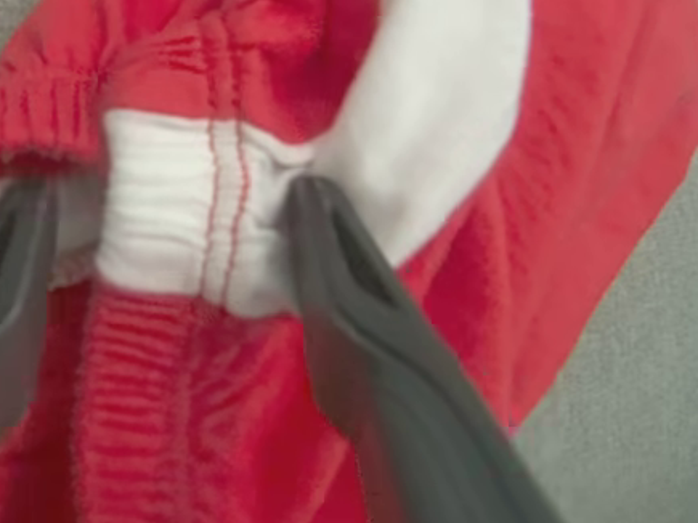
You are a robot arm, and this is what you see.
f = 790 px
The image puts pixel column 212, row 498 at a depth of ten centimetres.
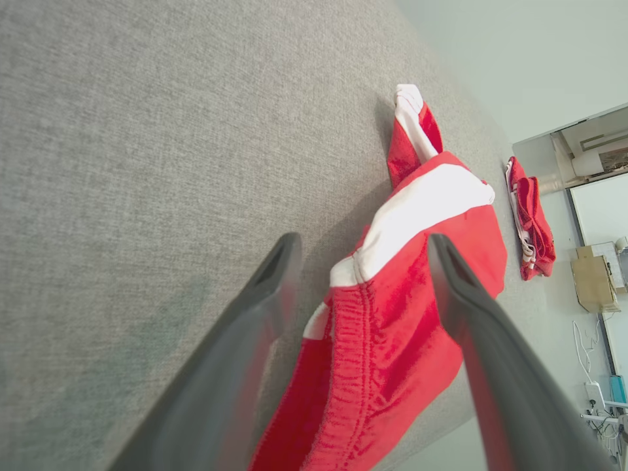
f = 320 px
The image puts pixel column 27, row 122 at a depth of eleven centimetres.
